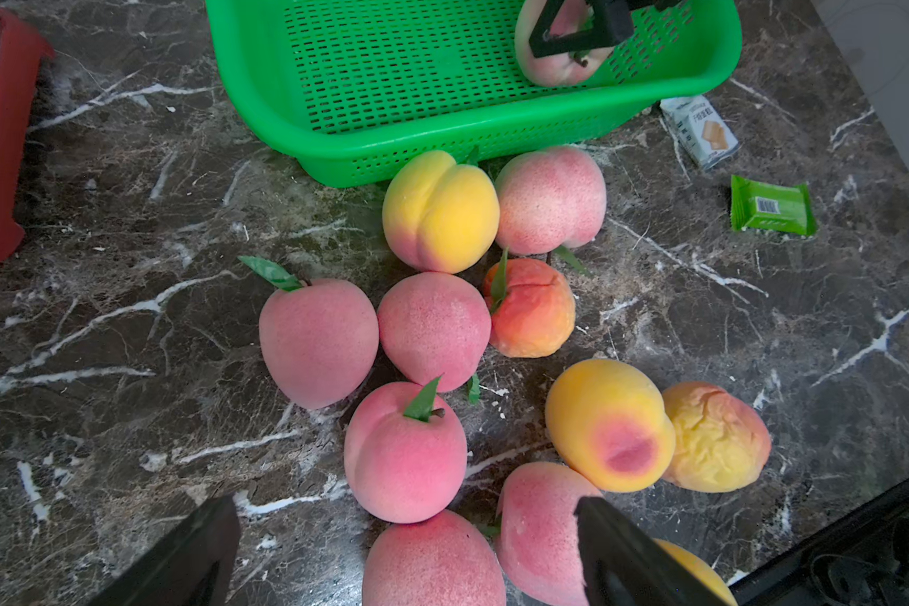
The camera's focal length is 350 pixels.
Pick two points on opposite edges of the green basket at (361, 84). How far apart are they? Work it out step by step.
Real size ≈ 31.1 cm
Edges: (228, 93), (698, 93)
Apparent size = 698 − 228 = 470 px
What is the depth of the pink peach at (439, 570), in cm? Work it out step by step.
Real size ≈ 7.8 cm
Edges: (364, 570), (499, 570)
Apparent size = 499 − 364 = 135 px
Depth = focal length × real size / apparent size = 350 × 7.8 / 135 = 20.2 cm
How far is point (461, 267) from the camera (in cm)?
25.0
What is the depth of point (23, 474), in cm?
22.8
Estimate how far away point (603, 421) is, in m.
0.218
